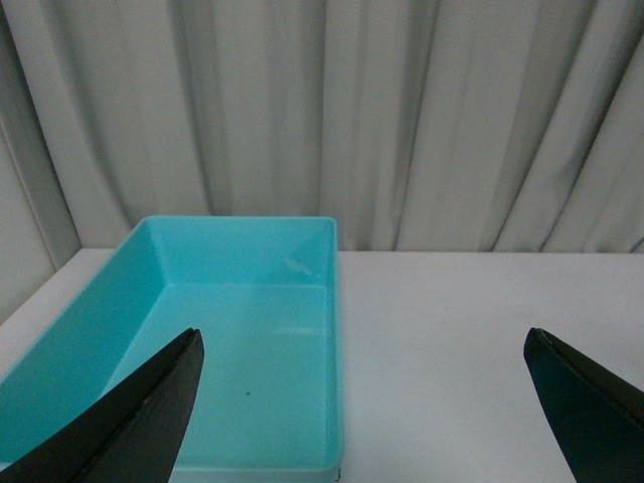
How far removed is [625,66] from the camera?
1.574 ft

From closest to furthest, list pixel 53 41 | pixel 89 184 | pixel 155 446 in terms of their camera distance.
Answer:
1. pixel 155 446
2. pixel 53 41
3. pixel 89 184

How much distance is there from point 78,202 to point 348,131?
1.327ft

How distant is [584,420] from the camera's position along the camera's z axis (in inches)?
3.20

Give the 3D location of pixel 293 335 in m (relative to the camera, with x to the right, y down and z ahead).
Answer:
(-0.033, 0.104, 0.473)

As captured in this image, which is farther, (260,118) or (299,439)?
(260,118)

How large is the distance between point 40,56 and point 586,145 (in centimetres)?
69.4

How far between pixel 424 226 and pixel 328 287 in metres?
0.18

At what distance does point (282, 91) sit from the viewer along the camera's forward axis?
0.49 meters

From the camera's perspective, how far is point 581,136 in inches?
20.73

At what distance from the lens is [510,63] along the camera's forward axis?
46.7 cm

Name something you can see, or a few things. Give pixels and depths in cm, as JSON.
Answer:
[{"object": "turquoise bin", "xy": [236, 220], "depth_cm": 50.6}, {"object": "grey curtain", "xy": [422, 121], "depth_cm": 50.3}]

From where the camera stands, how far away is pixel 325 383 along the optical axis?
41.2cm

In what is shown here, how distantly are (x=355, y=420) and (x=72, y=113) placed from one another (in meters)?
0.49

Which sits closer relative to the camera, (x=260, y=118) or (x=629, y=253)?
(x=260, y=118)

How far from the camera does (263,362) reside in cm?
43.6

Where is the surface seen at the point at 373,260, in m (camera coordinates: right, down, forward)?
(0.080, 0.020, 0.620)

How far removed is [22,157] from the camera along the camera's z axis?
50.7 centimetres
